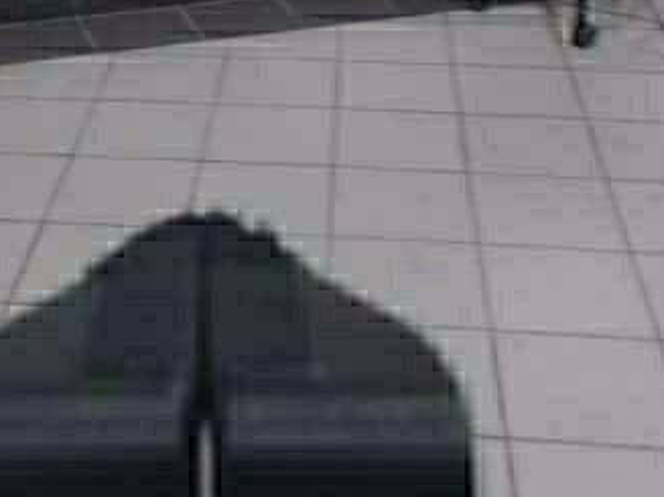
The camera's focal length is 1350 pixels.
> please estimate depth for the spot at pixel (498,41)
10.8 ft
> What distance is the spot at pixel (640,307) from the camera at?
7.7 ft
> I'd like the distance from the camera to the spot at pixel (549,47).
10.7 ft
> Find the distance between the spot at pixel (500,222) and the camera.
8.4 ft
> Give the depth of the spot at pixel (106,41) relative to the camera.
10.6 ft
